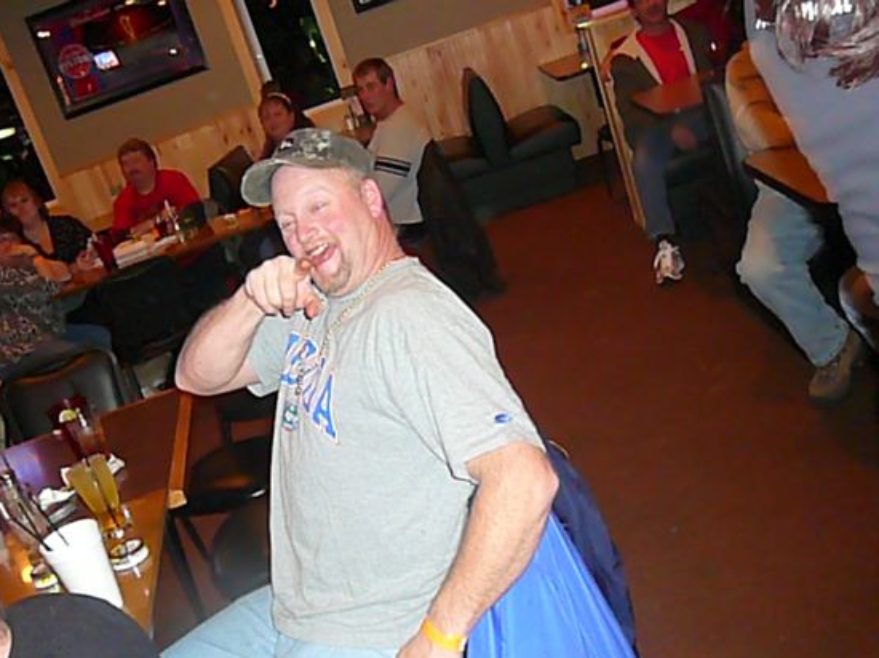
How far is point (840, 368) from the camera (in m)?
3.070
